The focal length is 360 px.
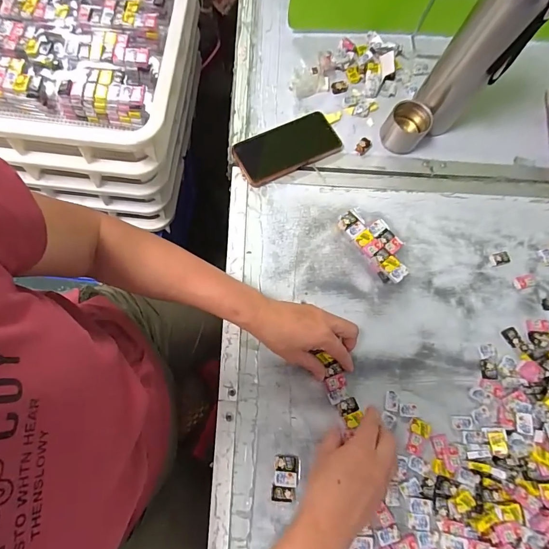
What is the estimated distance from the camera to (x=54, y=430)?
22.4cm

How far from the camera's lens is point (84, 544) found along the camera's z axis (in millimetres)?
240

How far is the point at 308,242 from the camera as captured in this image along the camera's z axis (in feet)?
1.826

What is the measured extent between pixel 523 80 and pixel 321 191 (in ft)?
1.357

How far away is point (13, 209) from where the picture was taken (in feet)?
0.843

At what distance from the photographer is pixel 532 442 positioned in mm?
473

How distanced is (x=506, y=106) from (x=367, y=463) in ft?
2.063

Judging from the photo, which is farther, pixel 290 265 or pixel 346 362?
pixel 290 265

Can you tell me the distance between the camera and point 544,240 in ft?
1.983

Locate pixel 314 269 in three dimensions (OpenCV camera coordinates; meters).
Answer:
(0.055, -0.005, 0.542)

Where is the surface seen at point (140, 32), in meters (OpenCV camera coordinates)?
(-0.208, -0.367, 0.542)

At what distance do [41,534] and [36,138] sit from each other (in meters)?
0.468

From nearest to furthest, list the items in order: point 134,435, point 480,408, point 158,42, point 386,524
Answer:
point 134,435, point 386,524, point 480,408, point 158,42

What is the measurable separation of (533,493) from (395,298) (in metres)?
0.276

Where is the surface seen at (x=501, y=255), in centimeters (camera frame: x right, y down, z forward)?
(33.0, -2.6, 58.3)

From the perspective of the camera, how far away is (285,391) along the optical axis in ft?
1.576

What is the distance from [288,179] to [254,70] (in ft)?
0.720

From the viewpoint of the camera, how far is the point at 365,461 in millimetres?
382

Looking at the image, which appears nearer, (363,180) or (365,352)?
(365,352)

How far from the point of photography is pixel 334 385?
48.4cm

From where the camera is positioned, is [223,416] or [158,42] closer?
[223,416]

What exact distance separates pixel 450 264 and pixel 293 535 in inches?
16.77

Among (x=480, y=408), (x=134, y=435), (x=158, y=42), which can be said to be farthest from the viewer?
(x=158, y=42)
